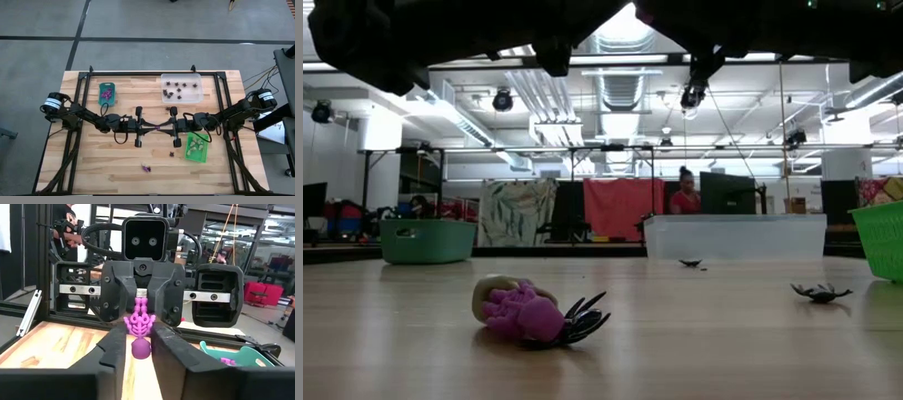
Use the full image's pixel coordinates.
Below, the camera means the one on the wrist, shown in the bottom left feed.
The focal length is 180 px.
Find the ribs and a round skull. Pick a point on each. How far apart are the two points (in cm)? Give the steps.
Ribs: pixel (139, 322), depth ≈ 10.6 cm
Round skull: pixel (140, 348), depth ≈ 10.1 cm
Gap in the image plane ≈ 1.4 cm
Depth gap = 10.6 - 10.1 = 0.5 cm
Distance = √(gap in the image plane² + depth gap²) = √(1.4² + 0.5²) = 1.5 cm
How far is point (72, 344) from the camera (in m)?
0.50
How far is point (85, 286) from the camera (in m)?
0.19
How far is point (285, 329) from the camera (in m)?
3.04
